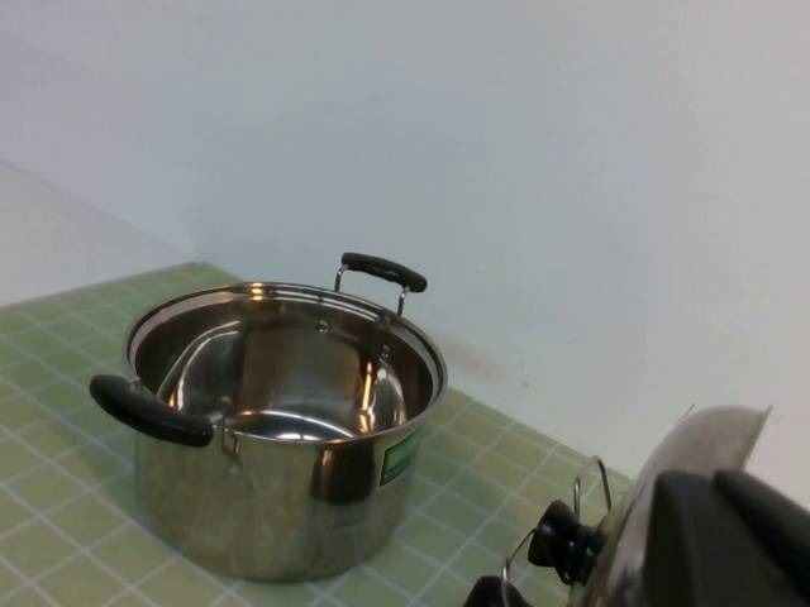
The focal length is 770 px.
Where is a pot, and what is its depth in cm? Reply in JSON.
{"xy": [276, 401], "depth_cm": 66.5}
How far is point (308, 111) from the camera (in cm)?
78.4
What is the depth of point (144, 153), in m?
0.955
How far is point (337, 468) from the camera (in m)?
0.475
